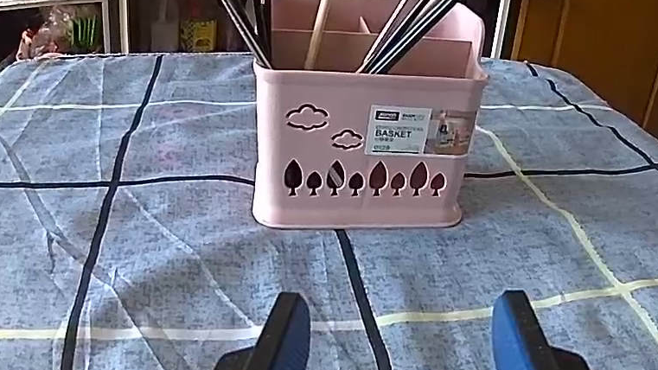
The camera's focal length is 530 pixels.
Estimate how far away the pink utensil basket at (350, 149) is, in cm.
33.2
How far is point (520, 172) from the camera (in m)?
0.451
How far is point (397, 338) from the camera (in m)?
0.268
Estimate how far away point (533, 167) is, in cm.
46.1
